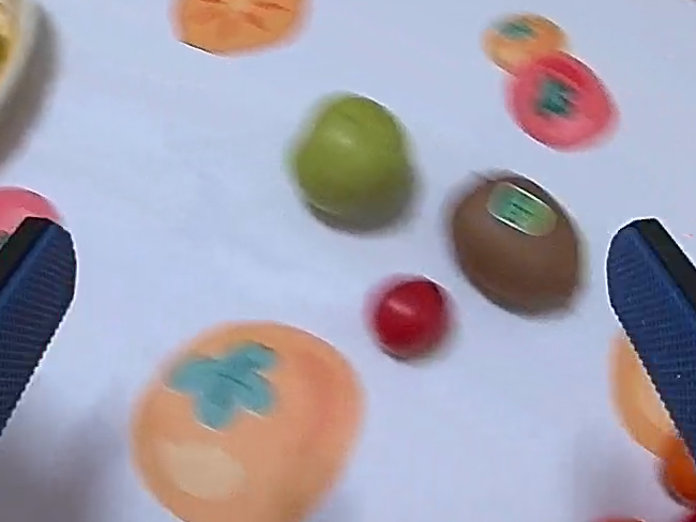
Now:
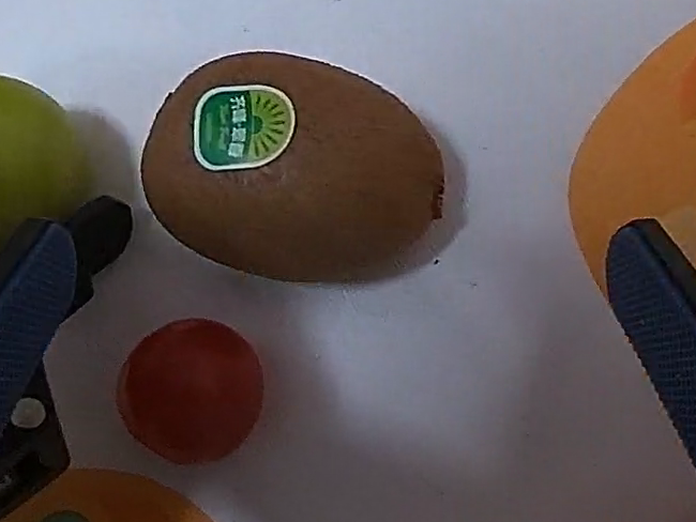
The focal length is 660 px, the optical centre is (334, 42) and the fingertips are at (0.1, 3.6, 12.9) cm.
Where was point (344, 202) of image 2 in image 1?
[547, 268]
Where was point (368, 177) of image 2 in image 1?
[562, 264]
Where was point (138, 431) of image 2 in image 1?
[367, 321]
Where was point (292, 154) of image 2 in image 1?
[543, 239]
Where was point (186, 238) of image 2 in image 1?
[456, 245]
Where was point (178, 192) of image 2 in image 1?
[476, 221]
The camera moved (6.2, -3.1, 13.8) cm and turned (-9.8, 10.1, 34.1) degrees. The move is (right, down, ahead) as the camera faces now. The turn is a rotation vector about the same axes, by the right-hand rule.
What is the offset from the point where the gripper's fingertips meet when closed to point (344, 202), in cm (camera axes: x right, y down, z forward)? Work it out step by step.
In image 1: (547, 268)
Lens distortion: noticeable, but triangulation still works here
Without the rotation = (547, 268) rotated by (9.8, -10.1, -34.1) degrees = (477, 34)
Disparity in y = 34 - 202 = -168 px
Pixels from centre = 34 - 42 = -8 px
Depth = (focal length * move down - pixels from centre * move ahead) / disparity = (660 * (-3.1) - (-8) * 13.8) / (-168) = (-2046 - (-110.4)) / (-168) = -1935.6 / (-168) = 11.5 cm
Right of the camera = (x - centre x) * depth / focal length = (344 - 334) * 11.5 / 660 = 0.2 cm
Down from the camera = (y - centre y) * depth / focal length = (202 - 42) * 11.5 / 660 = 2.8 cm
Offset = (right, down, depth) - fingertips = (0.2, 2.8, 11.5) - (0.1, 3.6, 12.9) = (0.1, -0.8, -1.4) cm
Between the fingers? maybe
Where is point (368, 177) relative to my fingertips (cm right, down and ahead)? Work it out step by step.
In image 1: (562, 264)
Lens distortion: noticeable, but triangulation still works here
Without the rotation = (562, 264) rotated by (9.8, -10.1, -34.1) degrees = (486, 23)
Disparity in y = 23 - 177 = -154 px
Pixels from centre = 23 - 42 = -19 px
Depth = (focal length * move down - pixels from centre * move ahead) / disparity = (660 * (-3.1) - (-19) * 13.8) / (-154) = (-2046 - (-262.2)) / (-154) = -1783.8 / (-154) = 11.6 cm
Right of the camera = (x - centre x) * depth / focal length = (368 - 334) * 11.6 / 660 = 0.6 cm
Down from the camera = (y - centre y) * depth / focal length = (177 - 42) * 11.6 / 660 = 2.4 cm
Offset = (right, down, depth) - fingertips = (0.6, 2.4, 11.6) - (0.1, 3.6, 12.9) = (0.5, -1.2, -1.3) cm
Between the fingers? maybe
